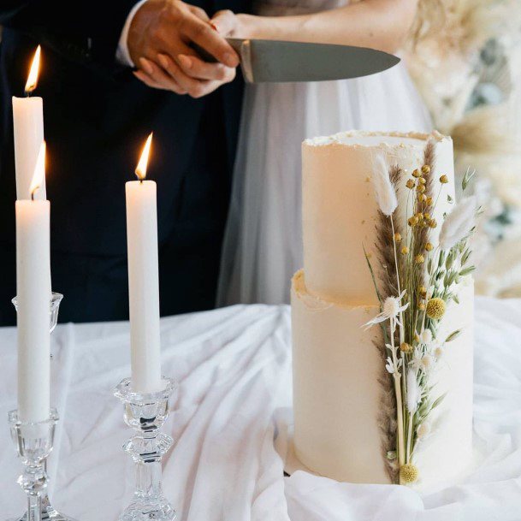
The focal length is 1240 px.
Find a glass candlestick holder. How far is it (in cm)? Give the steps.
Location: (35, 464)
Endpoints: (31, 422), (40, 520)
Size in the image = √((40 − 31)² + (520 − 422)²) = 98 px
Physical size ≈ 7.4 cm
Depth = focal length × physical size ÷ size in the image = 1240 × 7.4 ÷ 98 = 93.6 cm
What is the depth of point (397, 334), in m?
1.124
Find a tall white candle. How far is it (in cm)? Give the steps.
Location: (34, 303)
Endpoints: (34, 421), (42, 146)
Size in the image = √((42 − 34)² + (421 − 146)²) = 275 px
Physical size ≈ 19.7 cm
Depth = focal length × physical size ÷ size in the image = 1240 × 19.7 ÷ 275 = 88.8 cm
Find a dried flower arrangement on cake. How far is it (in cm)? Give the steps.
Location: (417, 299)
Endpoints: (404, 482), (429, 143)
Size in the image = √((429 − 404)² + (482 − 143)²) = 340 px
Physical size ≈ 30.6 cm
Depth = focal length × physical size ÷ size in the image = 1240 × 30.6 ÷ 340 = 111.6 cm
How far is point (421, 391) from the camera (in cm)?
113.0
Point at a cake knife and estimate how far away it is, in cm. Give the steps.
Location: (304, 60)
Endpoints: (201, 56), (396, 63)
Size in the image = √((396 − 201)² + (63 − 56)²) = 195 px
Physical size ≈ 23.2 cm
Depth = focal length × physical size ÷ size in the image = 1240 × 23.2 ÷ 195 = 147.5 cm
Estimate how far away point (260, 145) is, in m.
1.975
